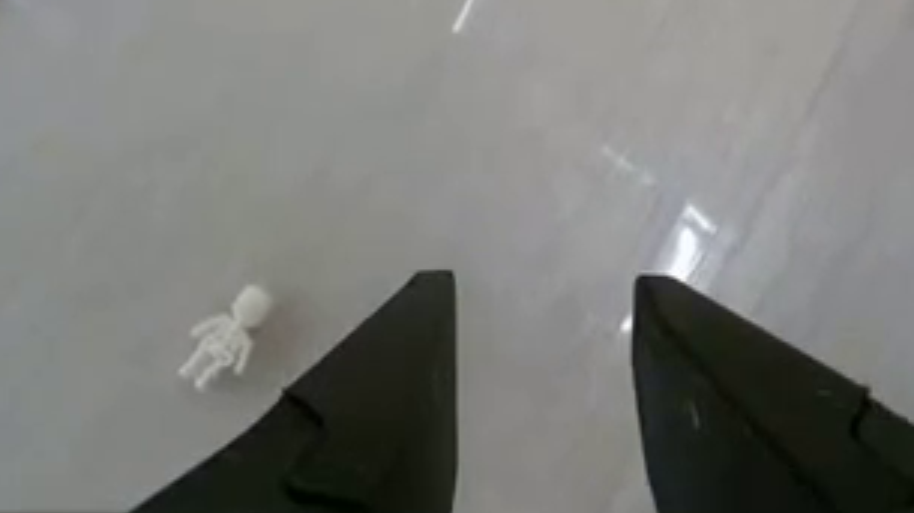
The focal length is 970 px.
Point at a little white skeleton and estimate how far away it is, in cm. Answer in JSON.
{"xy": [223, 334], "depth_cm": 30.0}
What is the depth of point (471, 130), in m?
0.318
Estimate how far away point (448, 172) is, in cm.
31.6
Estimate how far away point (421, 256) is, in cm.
31.2
